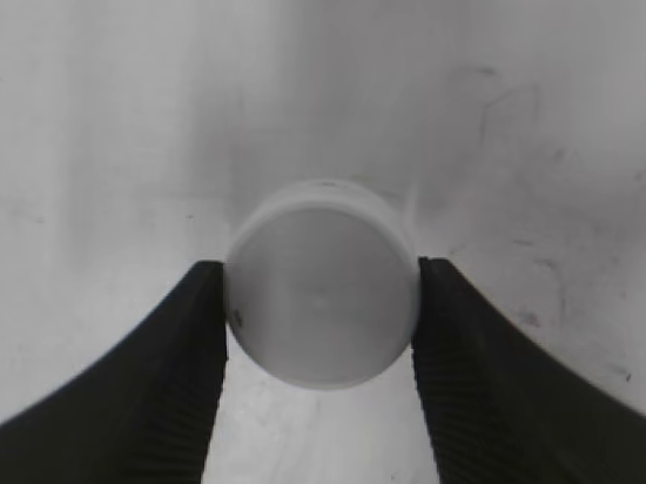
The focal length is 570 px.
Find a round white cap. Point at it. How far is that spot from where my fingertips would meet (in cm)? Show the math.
Where the fingertips would meet: pixel (322, 304), depth ≈ 12.1 cm
Round white cap: pixel (320, 298), depth ≈ 11.3 cm
Ahead = object depth - fingertip depth = 11.3 - 12.1 = -0.8 cm
Right of the fingertips ≈ 0.0 cm
Down from the fingertips ≈ -0.3 cm
Straight-line distance = √(ahead² + right² + down²) = √((-0.8)² + 0.0² + (-0.3)²) = 0.9 cm
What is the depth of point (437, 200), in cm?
12.9
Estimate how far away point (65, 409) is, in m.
0.07
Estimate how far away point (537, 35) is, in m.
0.12
